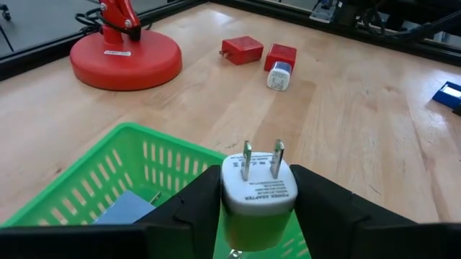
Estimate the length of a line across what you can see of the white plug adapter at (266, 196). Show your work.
Actual size: about 2.9 cm
Edges: (221, 201), (297, 194)
Size in pixels = sqrt((297 - 221)^2 + (201 - 194)^2) = 76 px
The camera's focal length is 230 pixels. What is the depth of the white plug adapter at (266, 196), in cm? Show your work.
Distance = focal length * actual size / size in pixels = 230 * 2.9 / 76 = 8.8 cm
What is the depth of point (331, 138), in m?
0.273
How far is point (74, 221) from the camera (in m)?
0.138
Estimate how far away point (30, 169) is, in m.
0.190
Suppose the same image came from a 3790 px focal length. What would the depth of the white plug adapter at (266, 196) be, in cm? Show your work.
Distance = focal length * actual size / size in pixels = 3790 * 2.9 / 76 = 144.6 cm
